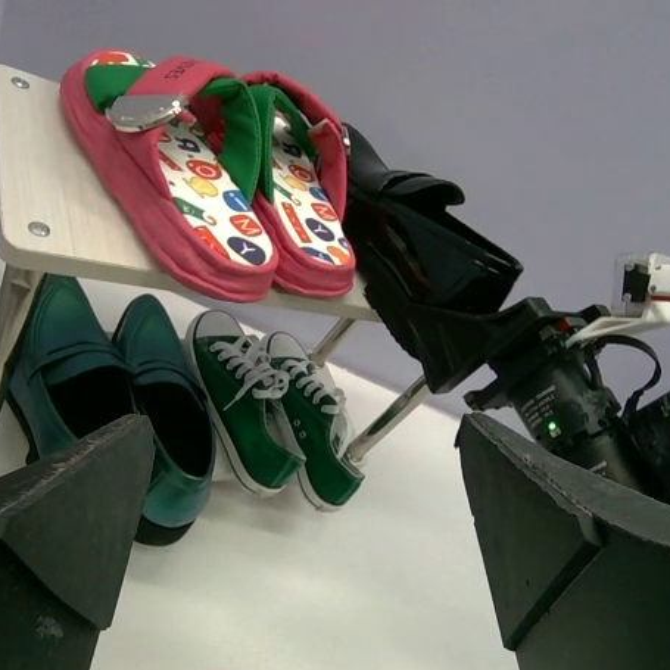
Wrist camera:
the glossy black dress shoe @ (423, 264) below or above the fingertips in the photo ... above
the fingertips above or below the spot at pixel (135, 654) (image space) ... above
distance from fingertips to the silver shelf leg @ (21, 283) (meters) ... 0.28
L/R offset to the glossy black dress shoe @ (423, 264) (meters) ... 0.08 right
